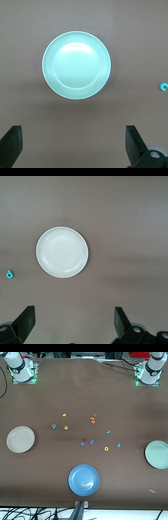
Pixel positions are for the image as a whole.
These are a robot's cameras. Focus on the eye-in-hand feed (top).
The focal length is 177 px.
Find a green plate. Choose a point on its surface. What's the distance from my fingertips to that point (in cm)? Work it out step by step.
Where the fingertips would meet: at (74, 129), depth ~ 16.4 cm
Green plate: at (76, 65), depth ~ 52.6 cm
Forward = object depth - fingertip depth = 52.6 - 16.4 = 36.2 cm
Right of the fingertips ~ -1.6 cm
Down from the fingertips ~ -5.4 cm
Distance = sqrt(forward**2 + right**2 + down**2) = sqrt(36.2**2 + (-1.6)**2 + (-5.4)**2) = 36.6 cm
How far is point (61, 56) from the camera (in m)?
0.521
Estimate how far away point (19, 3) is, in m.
0.512
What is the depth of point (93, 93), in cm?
51.7
